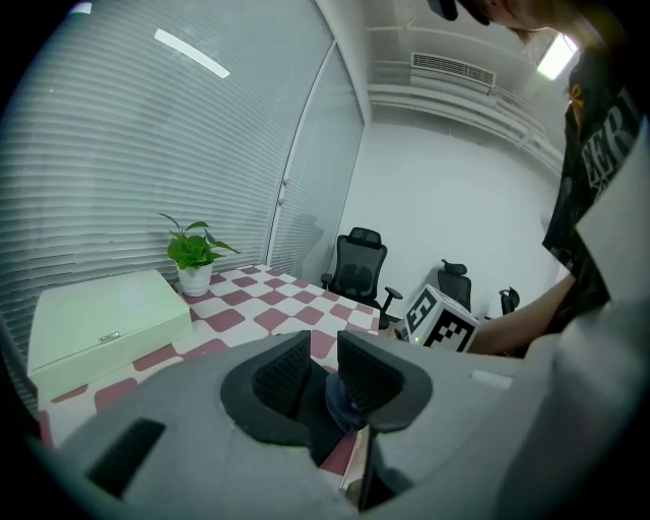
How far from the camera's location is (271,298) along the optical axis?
47.2 centimetres

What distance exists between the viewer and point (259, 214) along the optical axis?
67.8 cm

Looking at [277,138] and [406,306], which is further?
[406,306]

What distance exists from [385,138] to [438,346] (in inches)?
90.00

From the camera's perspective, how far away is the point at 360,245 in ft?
5.07

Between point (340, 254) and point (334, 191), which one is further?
point (340, 254)

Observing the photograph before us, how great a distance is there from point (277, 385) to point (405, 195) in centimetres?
199.7

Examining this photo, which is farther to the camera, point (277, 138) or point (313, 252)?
point (313, 252)

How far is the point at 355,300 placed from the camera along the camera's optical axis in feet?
4.81

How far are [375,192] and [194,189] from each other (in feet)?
5.71

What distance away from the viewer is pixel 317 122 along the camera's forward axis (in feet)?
2.63

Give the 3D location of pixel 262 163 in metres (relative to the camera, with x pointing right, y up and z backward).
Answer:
(-0.279, 0.420, -0.585)

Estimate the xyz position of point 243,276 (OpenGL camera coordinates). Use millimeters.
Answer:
(-324, -74, -557)

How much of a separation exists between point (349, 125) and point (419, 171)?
39.31 inches

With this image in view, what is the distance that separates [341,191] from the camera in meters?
1.55

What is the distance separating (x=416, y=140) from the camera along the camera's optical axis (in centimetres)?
152.3

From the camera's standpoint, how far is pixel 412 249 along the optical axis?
65.60 inches
